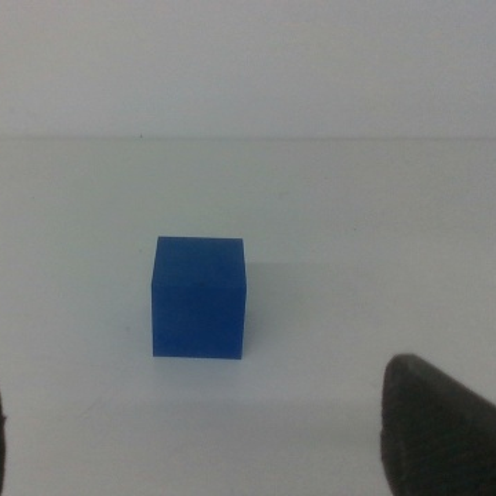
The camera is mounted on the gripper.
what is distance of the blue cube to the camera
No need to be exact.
32 centimetres.
